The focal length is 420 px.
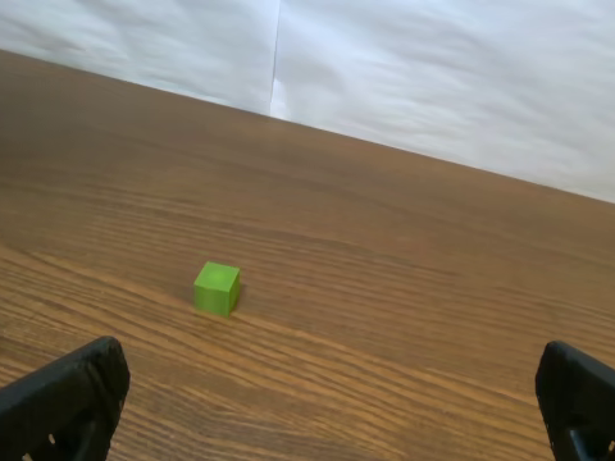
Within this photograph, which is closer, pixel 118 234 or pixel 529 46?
pixel 118 234

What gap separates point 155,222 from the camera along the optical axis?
0.398 m

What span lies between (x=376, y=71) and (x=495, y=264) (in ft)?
1.027

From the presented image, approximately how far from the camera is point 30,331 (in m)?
0.283

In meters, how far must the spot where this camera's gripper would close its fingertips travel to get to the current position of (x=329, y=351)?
0.209

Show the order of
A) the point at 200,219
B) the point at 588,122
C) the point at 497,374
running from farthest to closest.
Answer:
the point at 588,122 > the point at 200,219 > the point at 497,374

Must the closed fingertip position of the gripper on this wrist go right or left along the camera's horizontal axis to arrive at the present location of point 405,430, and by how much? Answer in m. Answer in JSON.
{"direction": "right", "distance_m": 0.055}

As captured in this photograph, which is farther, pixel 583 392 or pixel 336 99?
pixel 336 99

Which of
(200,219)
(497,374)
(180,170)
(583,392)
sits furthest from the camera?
(180,170)

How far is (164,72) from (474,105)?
1.528 ft

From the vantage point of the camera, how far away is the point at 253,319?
1.034 feet

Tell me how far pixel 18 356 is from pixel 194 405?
114 millimetres

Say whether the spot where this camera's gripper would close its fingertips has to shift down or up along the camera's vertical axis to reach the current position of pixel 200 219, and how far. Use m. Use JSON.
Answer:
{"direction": "up", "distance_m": 0.042}

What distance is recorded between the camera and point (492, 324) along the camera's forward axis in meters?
0.344

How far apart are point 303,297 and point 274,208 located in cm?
13.3

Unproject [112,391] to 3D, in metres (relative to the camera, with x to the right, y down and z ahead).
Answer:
(-0.043, 0.036, 0.094)

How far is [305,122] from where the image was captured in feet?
2.100

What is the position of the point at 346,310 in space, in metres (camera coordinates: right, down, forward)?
(0.032, 0.064, 0.335)

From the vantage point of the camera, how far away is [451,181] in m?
0.553

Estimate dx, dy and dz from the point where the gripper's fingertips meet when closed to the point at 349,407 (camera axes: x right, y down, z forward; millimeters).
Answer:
(21, 81, 165)

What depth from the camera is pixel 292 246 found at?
15.57 inches

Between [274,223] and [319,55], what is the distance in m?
0.289

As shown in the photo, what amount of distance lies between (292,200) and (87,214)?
0.648 ft

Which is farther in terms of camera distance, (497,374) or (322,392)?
(497,374)

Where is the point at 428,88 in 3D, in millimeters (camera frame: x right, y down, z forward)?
(165, -193, 564)

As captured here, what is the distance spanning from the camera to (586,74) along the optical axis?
1.642 ft

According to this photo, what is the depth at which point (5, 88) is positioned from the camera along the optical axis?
0.590 metres
